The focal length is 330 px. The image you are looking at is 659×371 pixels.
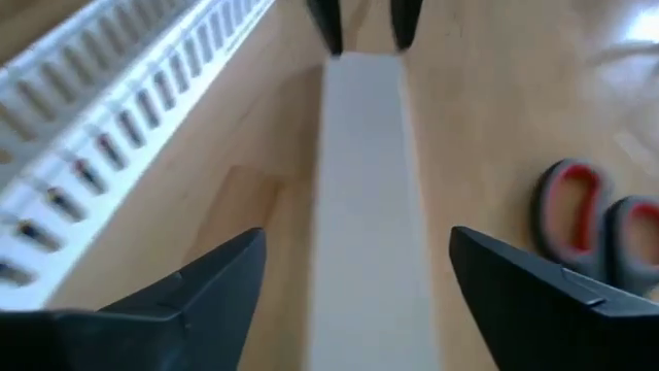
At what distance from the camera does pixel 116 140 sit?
0.152 metres

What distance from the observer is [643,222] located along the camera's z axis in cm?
17.0

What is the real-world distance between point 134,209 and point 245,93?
9.4 cm

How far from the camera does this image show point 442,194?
177 millimetres

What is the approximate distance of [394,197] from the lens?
16.9cm

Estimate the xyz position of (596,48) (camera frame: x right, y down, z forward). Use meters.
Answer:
(0.213, -0.109, 0.262)

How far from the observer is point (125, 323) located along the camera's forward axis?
4.3 cm

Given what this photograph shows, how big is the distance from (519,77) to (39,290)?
29.7cm

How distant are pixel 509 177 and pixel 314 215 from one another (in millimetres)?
112

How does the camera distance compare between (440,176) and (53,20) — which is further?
(53,20)

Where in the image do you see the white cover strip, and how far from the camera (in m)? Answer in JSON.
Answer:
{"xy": [367, 196], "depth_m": 0.168}

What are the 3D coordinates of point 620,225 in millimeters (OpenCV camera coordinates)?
(145, 19, 164)

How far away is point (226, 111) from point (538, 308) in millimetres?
181

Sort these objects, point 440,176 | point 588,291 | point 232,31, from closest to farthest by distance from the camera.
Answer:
point 588,291, point 440,176, point 232,31

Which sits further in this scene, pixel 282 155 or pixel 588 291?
pixel 282 155

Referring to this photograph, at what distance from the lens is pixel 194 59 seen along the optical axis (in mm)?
187

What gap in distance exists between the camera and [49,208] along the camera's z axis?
0.423 feet

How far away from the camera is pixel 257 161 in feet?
0.593
